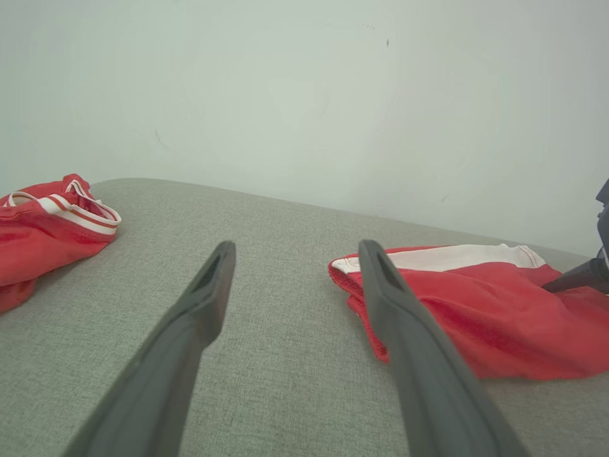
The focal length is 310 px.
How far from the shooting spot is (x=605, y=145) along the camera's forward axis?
1.850ft

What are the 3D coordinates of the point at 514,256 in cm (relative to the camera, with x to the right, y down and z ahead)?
(27.2, 3.6, 40.0)

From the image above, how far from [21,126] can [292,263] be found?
2.392 ft

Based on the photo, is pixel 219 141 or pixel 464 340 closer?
pixel 464 340

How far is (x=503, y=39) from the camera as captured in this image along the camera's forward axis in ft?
1.67

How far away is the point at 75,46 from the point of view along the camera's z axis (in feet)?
1.85

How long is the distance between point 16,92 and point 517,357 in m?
0.94

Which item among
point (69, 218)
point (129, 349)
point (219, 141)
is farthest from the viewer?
point (219, 141)

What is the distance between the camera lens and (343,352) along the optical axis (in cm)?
23.6

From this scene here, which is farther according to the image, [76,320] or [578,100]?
[578,100]

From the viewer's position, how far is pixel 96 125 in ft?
2.05

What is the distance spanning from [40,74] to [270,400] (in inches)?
30.13

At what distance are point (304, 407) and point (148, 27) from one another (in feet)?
2.14

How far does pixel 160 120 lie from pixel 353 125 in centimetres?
38.0

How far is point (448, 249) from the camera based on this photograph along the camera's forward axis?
1.206 feet

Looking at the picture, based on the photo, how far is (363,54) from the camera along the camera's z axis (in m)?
0.54

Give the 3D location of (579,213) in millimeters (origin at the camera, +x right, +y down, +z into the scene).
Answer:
(556, -30, 621)

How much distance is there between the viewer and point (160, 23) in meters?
0.54

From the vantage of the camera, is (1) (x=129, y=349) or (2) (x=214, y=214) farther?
(2) (x=214, y=214)

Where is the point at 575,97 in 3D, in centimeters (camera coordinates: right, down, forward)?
(47.0, -22.8, 53.6)

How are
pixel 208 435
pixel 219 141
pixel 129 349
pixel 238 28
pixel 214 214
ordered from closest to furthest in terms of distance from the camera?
pixel 208 435, pixel 129 349, pixel 214 214, pixel 238 28, pixel 219 141

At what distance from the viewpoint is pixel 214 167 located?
647 millimetres

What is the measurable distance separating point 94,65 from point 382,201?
62.4cm
